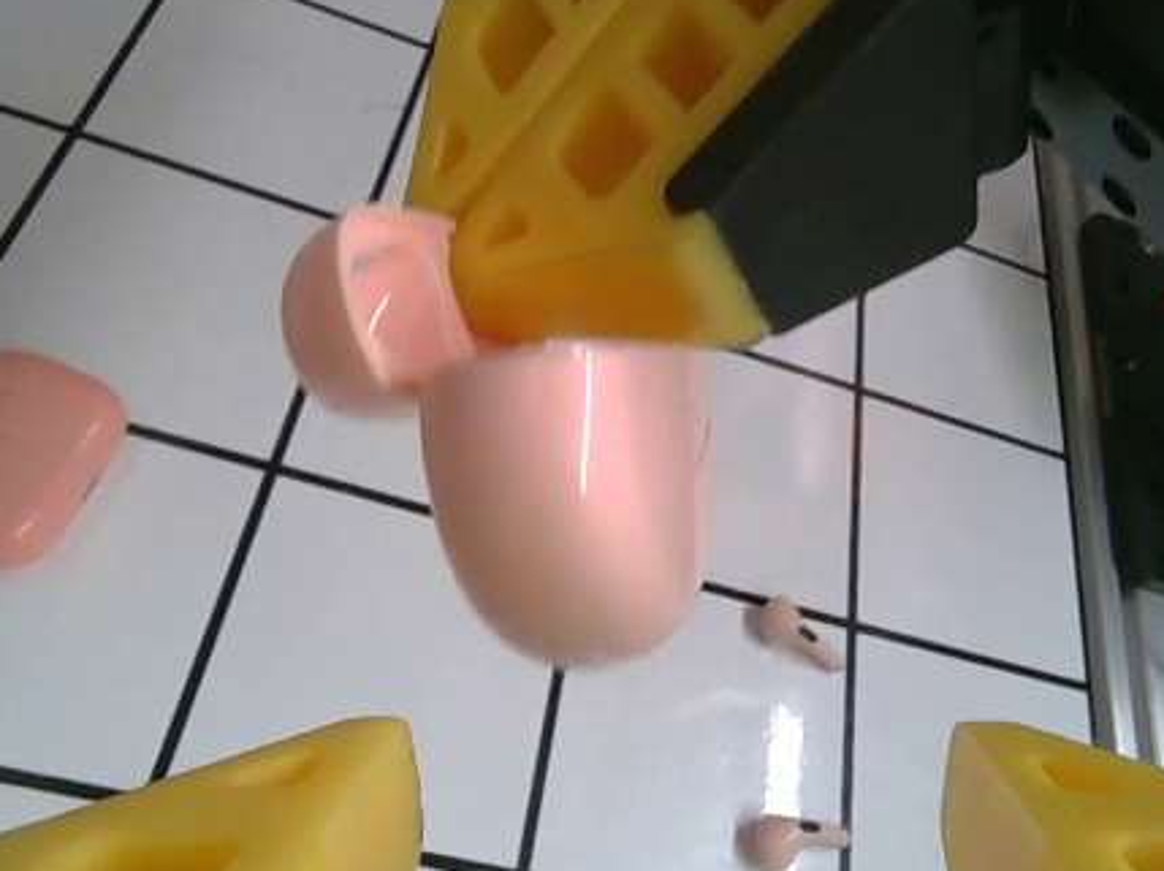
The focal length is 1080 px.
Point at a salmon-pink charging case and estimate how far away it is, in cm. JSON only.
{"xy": [568, 449], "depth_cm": 9.6}
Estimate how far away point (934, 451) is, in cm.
42.9
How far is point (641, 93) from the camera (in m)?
0.112
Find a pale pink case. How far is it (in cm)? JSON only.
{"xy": [25, 435], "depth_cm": 28.8}
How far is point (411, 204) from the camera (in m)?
0.127
